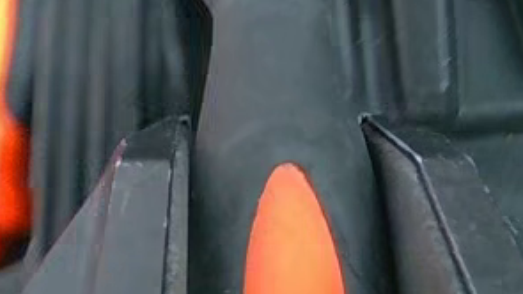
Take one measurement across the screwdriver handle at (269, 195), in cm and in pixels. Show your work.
Actual size ≈ 2.0 cm
Edge pixels: (194, 195), (376, 195)
Apparent size = 376 - 194 = 182 px
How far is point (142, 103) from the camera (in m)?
0.11
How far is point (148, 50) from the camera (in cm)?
11.7
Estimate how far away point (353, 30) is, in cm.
11.4
